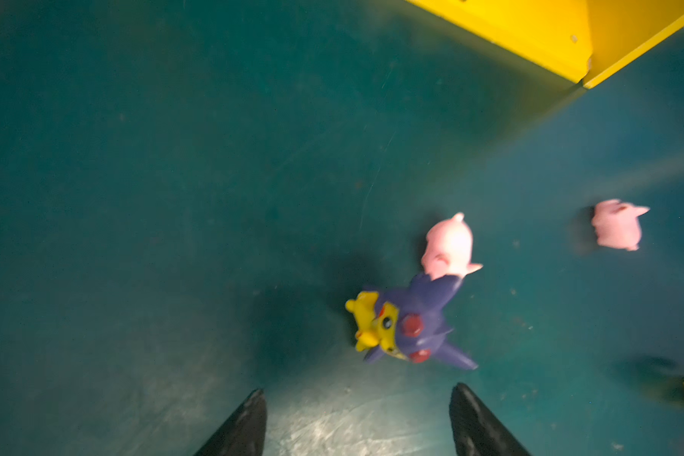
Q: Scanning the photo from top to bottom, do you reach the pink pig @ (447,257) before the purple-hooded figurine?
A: yes
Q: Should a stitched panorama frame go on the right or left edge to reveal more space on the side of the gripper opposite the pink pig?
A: left
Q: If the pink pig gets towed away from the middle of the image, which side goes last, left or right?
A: left
